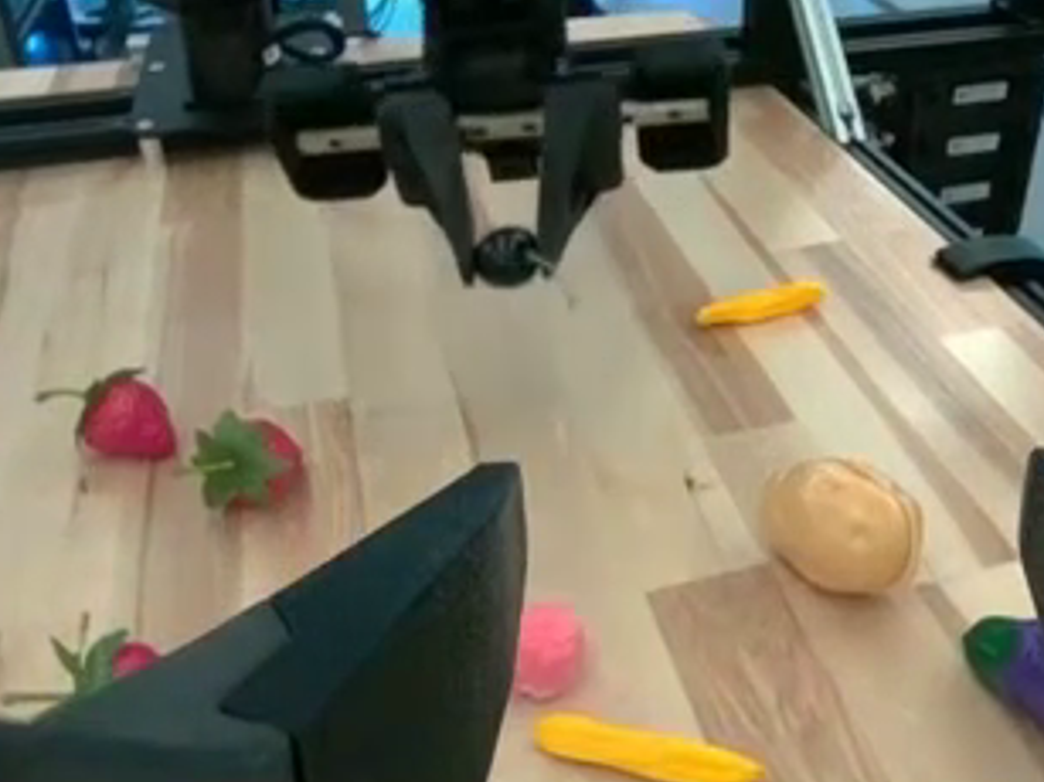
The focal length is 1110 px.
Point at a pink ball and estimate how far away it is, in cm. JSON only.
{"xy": [556, 644], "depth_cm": 33.7}
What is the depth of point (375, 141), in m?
0.464
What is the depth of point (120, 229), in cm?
59.7
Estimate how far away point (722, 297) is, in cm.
54.8
